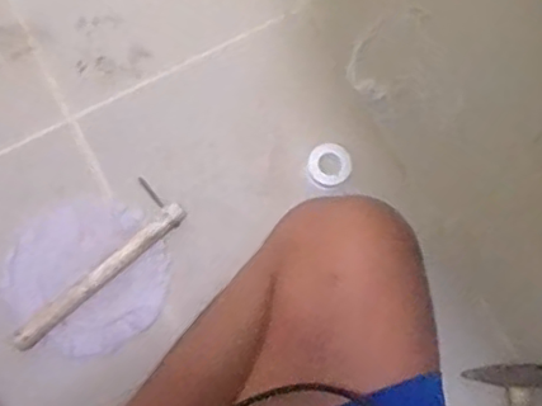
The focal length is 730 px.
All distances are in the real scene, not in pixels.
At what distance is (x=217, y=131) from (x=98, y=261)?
0.201 metres

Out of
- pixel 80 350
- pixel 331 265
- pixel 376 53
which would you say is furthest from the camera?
pixel 376 53

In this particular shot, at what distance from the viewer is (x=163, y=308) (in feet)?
2.627

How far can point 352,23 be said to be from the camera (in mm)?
869

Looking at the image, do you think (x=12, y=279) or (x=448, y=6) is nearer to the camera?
(x=12, y=279)

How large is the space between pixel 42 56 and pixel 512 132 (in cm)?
56.5

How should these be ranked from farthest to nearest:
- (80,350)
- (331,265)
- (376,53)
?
(376,53) → (80,350) → (331,265)

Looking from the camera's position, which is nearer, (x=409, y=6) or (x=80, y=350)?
(x=80, y=350)

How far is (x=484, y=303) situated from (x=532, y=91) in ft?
0.851

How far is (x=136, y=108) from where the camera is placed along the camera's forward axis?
85.5 centimetres

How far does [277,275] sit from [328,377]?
0.101 m

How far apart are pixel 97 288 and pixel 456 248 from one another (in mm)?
406

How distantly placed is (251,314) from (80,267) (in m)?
0.233

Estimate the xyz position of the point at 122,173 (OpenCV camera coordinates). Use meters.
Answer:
(-0.170, -0.034, 0.831)

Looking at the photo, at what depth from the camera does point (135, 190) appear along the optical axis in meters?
0.829

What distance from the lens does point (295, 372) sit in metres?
0.628

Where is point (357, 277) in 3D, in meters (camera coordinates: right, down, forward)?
(0.078, 0.067, 0.653)

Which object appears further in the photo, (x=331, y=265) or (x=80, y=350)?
(x=80, y=350)

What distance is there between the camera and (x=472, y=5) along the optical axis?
2.906 ft

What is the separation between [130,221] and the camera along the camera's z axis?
81.9 cm

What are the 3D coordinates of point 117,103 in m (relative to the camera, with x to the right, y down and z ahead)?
(-0.181, -0.118, 0.858)

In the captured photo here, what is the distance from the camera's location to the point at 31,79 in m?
0.867

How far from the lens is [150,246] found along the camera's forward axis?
0.804 metres
